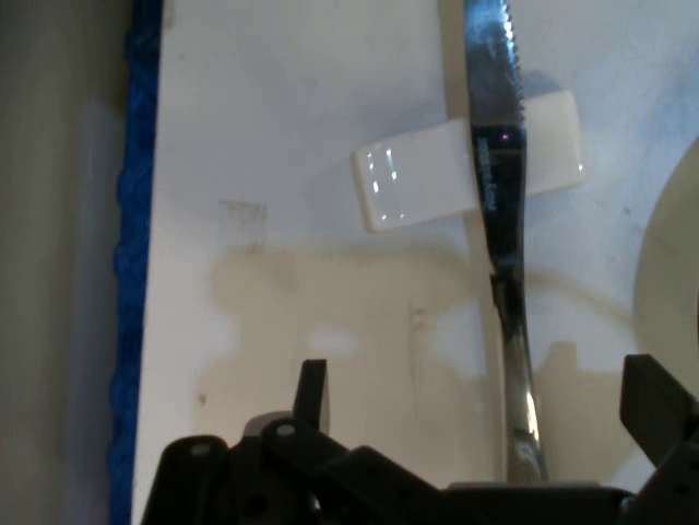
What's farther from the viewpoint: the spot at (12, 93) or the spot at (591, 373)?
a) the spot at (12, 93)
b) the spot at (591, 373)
a
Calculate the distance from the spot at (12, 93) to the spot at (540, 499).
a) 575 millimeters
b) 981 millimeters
a
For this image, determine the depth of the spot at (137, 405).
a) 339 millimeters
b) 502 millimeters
b
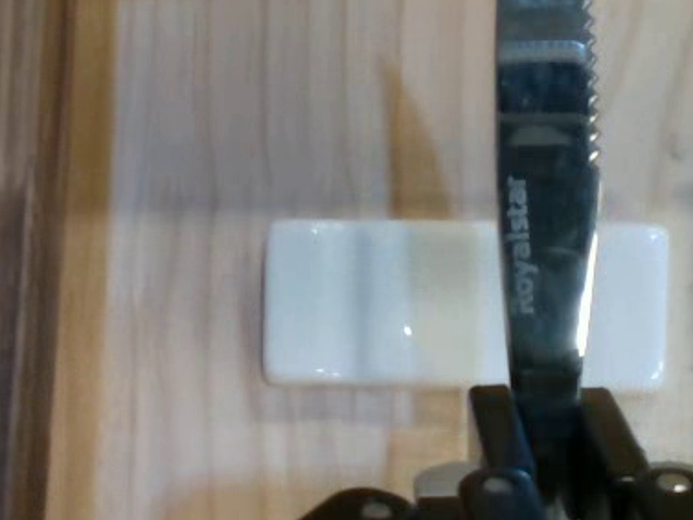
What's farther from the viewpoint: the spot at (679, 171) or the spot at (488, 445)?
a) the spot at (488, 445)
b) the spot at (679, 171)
b
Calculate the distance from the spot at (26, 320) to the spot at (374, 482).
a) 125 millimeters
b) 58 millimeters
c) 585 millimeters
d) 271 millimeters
a
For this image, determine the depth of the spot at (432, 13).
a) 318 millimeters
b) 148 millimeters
a
